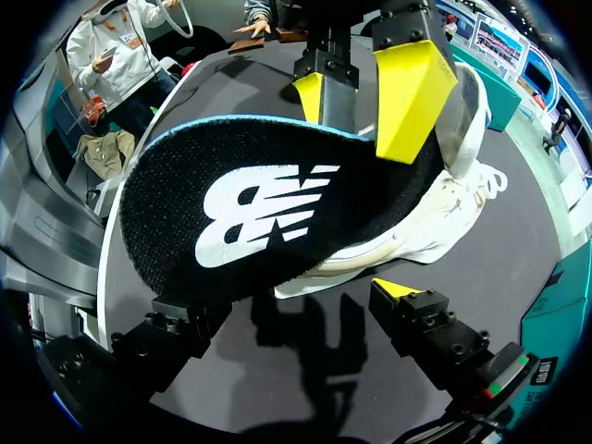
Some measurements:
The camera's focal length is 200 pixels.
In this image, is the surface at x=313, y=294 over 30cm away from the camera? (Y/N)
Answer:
N
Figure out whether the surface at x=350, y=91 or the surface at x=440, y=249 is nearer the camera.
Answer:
Looks like the surface at x=350, y=91.
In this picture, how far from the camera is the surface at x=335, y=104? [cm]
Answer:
The depth is 7.6cm.
